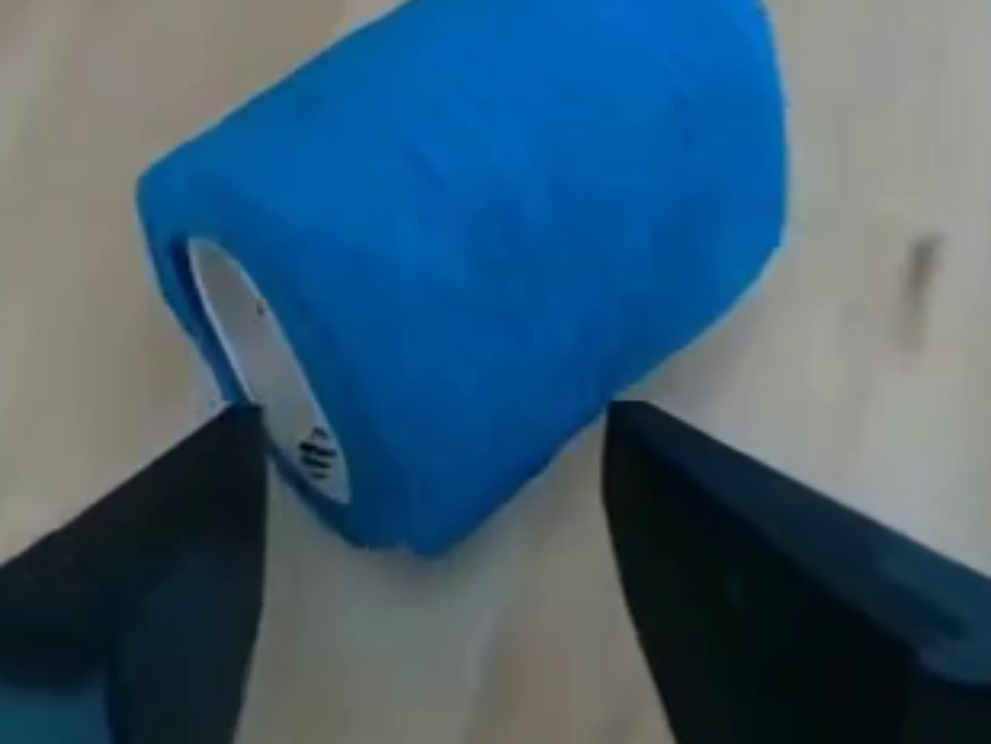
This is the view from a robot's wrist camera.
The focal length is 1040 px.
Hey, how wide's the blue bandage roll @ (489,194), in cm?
4.5 centimetres

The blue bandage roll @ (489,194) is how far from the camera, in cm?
9.3 centimetres

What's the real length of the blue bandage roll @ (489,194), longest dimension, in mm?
68 millimetres

